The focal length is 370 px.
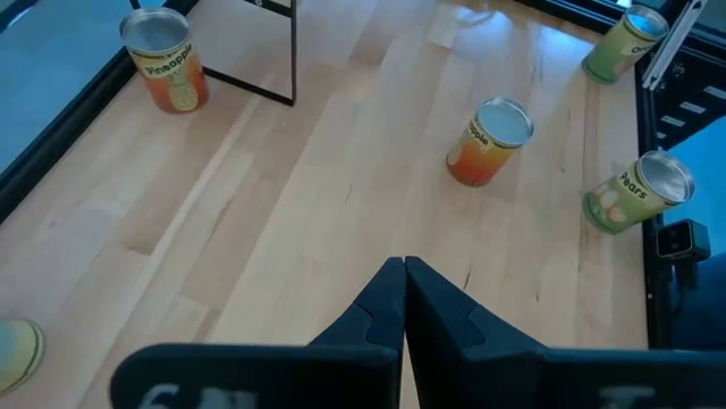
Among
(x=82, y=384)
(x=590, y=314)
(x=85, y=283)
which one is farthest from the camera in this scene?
(x=590, y=314)

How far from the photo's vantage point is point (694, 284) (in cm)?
43.4

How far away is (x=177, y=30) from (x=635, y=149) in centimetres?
65.7

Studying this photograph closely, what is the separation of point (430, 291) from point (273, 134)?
0.424m

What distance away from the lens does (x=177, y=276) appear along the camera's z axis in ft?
1.234

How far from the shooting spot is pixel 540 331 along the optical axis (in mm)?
417

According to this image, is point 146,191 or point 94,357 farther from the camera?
point 146,191

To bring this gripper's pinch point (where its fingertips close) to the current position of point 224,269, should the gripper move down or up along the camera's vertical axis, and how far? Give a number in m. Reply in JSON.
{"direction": "down", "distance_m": 0.046}

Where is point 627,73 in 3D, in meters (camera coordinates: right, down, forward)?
(0.467, -0.240, 0.648)

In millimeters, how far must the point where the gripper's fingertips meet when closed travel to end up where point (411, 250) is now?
327

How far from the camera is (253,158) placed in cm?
44.8

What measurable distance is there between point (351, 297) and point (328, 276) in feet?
0.109

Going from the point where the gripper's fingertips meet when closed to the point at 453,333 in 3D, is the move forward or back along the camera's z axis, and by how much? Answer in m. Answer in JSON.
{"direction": "back", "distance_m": 0.047}

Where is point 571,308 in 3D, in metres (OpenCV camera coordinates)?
(0.245, 0.120, 0.435)

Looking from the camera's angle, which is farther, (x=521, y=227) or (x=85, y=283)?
(x=521, y=227)

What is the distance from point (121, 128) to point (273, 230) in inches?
8.76

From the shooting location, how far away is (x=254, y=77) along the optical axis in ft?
1.642

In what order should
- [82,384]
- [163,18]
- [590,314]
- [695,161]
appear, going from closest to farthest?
1. [82,384]
2. [163,18]
3. [590,314]
4. [695,161]

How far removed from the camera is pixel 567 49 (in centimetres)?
64.7

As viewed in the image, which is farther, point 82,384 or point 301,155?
point 301,155

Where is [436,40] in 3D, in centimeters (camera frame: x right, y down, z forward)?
(11.4, -27.3, 59.6)

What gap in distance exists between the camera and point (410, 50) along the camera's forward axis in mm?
575

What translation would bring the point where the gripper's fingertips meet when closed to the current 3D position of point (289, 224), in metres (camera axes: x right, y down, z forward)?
(-0.097, 0.000, 0.311)

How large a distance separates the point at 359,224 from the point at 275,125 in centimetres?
17.1

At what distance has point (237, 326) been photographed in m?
0.366

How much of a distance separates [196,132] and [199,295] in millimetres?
202

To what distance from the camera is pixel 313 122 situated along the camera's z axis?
487 mm
